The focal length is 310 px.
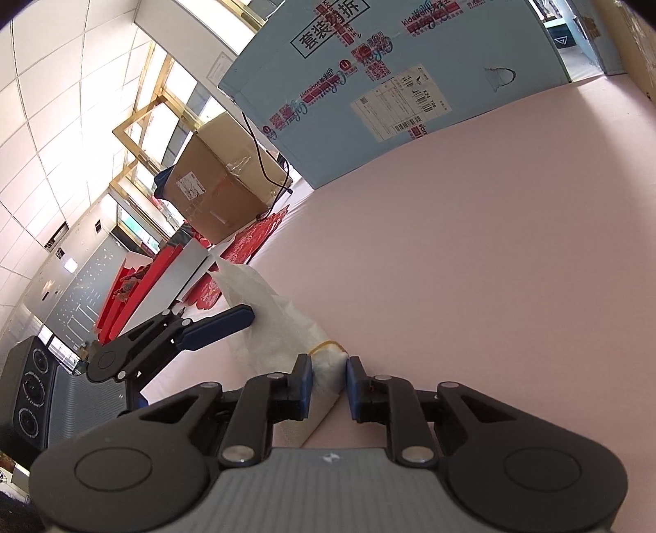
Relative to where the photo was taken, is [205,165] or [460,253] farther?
[205,165]

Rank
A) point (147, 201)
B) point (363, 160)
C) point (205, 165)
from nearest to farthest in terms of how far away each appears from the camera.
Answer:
point (363, 160), point (205, 165), point (147, 201)

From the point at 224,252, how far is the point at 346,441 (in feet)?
2.141

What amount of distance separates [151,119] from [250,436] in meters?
3.905

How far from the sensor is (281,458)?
55 millimetres

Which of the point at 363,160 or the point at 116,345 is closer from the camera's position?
the point at 116,345

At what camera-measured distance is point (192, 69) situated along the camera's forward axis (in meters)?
1.679

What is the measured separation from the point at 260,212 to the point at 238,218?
105 millimetres

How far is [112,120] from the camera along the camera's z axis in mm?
2251

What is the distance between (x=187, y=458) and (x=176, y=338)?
0.179 metres

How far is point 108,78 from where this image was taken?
1.617m

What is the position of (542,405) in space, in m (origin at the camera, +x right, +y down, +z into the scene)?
(0.080, 0.043, 0.090)

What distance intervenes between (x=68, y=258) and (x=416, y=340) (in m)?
5.516

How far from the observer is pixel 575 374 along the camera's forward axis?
0.283 ft

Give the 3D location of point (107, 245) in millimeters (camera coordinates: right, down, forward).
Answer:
(-4193, -873, 4664)

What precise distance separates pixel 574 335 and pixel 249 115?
0.549m

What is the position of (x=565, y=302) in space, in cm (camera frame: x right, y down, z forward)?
(10.5, 0.5, 10.8)

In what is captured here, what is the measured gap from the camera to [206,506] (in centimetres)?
4.1

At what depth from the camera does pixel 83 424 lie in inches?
5.31

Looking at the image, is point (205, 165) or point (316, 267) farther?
point (205, 165)

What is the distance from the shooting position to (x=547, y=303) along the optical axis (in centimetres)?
11.5

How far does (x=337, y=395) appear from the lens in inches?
5.79

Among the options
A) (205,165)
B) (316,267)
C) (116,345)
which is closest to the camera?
(116,345)
